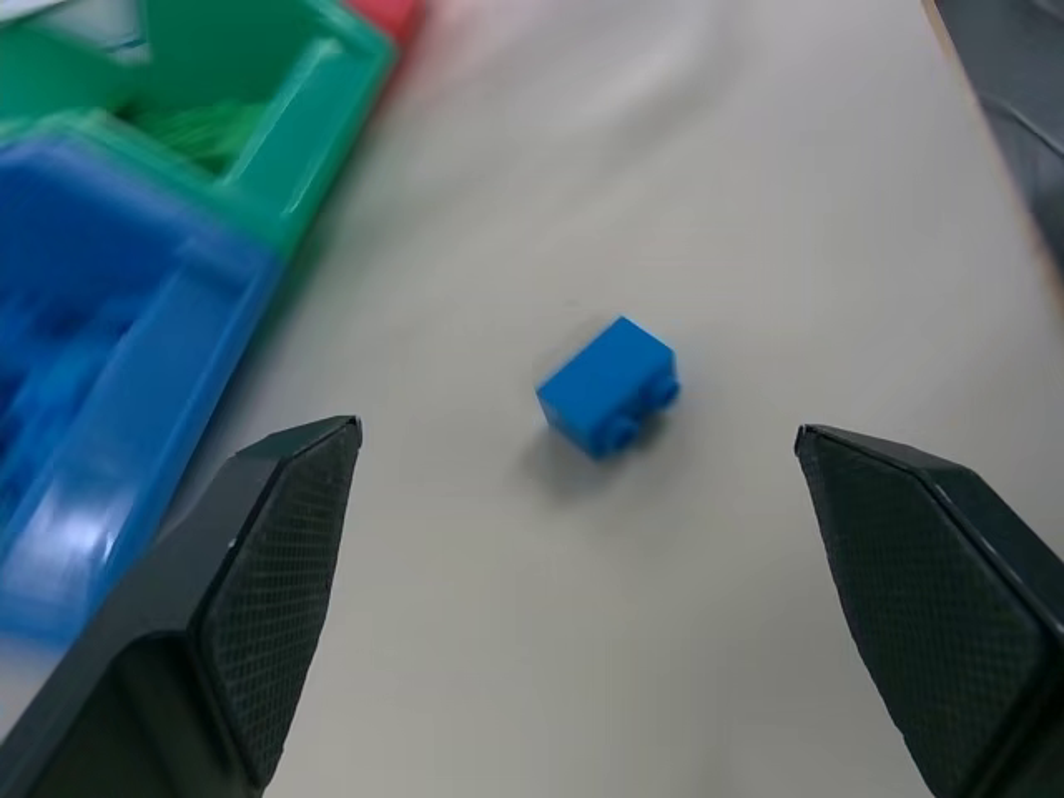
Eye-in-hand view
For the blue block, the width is three centimetres.
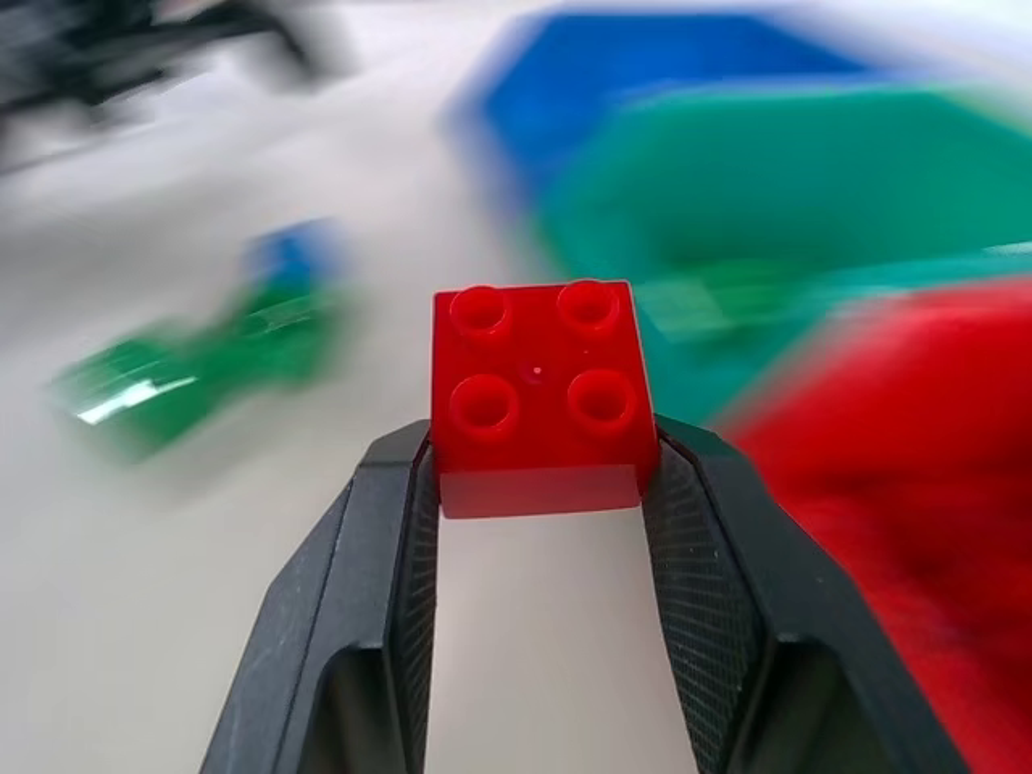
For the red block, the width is three centimetres.
